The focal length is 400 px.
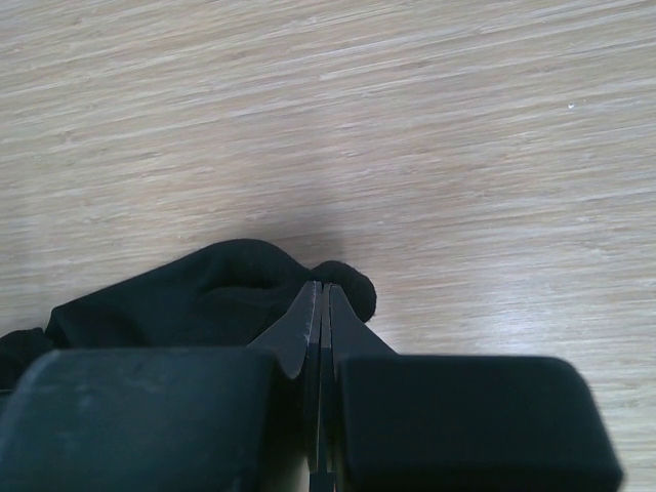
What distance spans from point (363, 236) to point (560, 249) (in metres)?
0.142

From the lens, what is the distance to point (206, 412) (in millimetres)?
32

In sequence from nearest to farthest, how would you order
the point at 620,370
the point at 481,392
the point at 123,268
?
the point at 481,392, the point at 620,370, the point at 123,268

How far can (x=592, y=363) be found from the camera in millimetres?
276

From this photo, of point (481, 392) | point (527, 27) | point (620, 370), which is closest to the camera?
point (481, 392)

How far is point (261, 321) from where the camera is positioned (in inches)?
12.12

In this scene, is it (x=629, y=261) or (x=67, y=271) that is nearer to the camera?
(x=629, y=261)

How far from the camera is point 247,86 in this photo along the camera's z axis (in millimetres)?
340

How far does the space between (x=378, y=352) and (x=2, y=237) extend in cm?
43.7

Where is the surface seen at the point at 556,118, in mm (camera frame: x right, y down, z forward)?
(166, -93, 291)

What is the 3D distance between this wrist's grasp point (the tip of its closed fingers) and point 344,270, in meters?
0.158

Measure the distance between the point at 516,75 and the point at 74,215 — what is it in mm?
393

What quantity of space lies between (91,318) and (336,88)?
281mm

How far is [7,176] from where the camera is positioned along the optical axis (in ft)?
1.250

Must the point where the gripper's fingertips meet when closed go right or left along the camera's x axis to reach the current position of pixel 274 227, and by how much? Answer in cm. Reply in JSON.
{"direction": "left", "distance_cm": 4.2}

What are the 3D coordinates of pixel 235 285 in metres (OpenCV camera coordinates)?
(-0.075, 0.032, 0.320)

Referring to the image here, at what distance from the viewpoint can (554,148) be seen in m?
0.290

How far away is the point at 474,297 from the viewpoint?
0.294 meters

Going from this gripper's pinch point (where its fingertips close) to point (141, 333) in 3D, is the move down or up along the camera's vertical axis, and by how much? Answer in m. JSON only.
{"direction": "down", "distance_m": 0.056}

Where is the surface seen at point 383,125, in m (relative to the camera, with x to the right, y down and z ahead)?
(0.043, -0.094, 0.316)

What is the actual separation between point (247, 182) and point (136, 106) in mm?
131

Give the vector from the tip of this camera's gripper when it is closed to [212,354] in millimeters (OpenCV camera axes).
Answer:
(-8, -8, -114)

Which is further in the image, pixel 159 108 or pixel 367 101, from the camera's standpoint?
pixel 159 108

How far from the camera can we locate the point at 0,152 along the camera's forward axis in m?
0.384

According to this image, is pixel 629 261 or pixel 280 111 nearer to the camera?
pixel 629 261

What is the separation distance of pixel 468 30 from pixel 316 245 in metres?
0.205

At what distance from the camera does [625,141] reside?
281mm
